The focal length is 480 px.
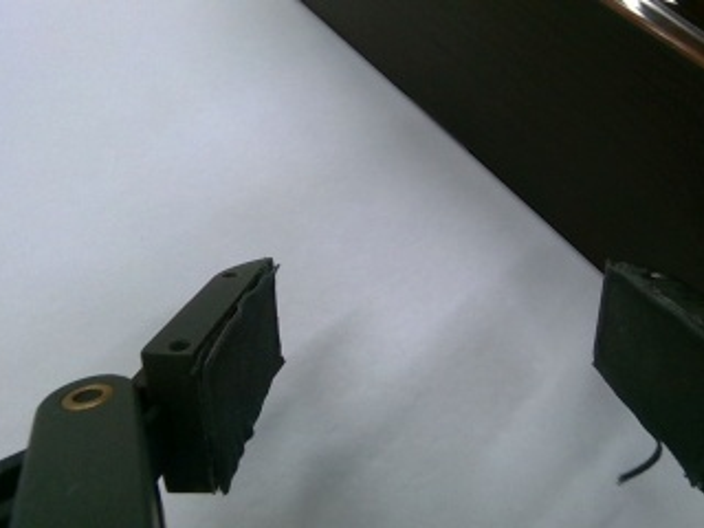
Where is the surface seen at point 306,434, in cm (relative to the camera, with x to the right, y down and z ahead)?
(-1.1, 4.1, 11.7)

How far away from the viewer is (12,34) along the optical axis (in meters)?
0.19

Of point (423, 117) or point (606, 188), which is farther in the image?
point (423, 117)

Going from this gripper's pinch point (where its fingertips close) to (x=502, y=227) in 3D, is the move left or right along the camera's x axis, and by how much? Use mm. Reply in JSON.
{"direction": "right", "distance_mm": 26}

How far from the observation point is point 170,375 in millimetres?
66

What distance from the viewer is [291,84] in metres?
0.17

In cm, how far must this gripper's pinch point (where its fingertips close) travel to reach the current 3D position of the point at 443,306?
2.1

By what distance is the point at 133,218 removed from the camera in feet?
0.49

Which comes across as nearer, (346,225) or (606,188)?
(606,188)

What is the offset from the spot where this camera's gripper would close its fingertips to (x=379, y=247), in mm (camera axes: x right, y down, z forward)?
(-12, -12, 29)

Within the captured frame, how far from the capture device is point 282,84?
17.4cm

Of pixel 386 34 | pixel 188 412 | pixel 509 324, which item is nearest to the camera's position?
pixel 188 412

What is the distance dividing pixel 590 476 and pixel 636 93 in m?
0.09

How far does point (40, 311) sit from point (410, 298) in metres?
0.10

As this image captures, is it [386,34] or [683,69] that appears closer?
[683,69]

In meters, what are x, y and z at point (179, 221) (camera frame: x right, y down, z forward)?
(-0.051, -0.013, 0.148)

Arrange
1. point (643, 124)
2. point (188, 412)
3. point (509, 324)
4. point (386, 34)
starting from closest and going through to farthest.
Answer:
1. point (188, 412)
2. point (643, 124)
3. point (509, 324)
4. point (386, 34)

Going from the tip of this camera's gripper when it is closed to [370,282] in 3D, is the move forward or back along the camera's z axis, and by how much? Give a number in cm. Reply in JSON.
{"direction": "forward", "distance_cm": 2.4}

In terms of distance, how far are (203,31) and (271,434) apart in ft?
0.50

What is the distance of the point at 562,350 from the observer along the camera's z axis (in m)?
0.12

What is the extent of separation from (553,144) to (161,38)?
15.1 centimetres

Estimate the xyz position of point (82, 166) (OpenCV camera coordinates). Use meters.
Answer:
(-0.085, -0.031, 0.159)

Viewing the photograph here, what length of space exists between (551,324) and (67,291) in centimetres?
13.4

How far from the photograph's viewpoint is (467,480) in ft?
0.36

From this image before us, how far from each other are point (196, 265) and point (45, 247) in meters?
0.04

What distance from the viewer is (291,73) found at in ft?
0.58

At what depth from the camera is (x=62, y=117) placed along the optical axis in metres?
0.17
